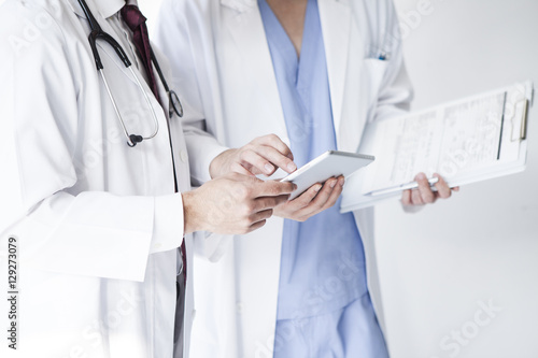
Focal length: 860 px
| sensor-to-printed document on clipboard distance | 4.6 feet |
| the white tablet computer depth from viewpoint | 3.8 feet |
| lens-to-pixel column 506, row 232 distance | 6.2 feet |
| pixel column 299, row 88 distance from lens | 4.9 feet |
| pixel column 116, row 82 depth value | 3.7 feet |
